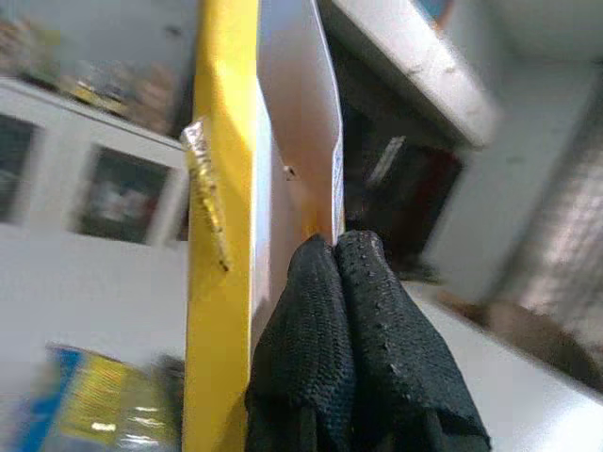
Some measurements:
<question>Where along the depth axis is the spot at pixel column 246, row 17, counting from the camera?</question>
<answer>roughly 8.3 cm</answer>
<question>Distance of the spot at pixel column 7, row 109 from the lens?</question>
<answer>roughly 85.2 cm</answer>
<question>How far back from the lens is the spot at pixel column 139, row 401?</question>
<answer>roughly 27.9 cm</answer>
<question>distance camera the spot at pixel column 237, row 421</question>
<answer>roughly 6.6 cm</answer>
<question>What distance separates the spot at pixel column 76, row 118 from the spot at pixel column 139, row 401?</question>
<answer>roughly 88.5 cm</answer>
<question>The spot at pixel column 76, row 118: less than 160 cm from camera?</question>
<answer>yes</answer>
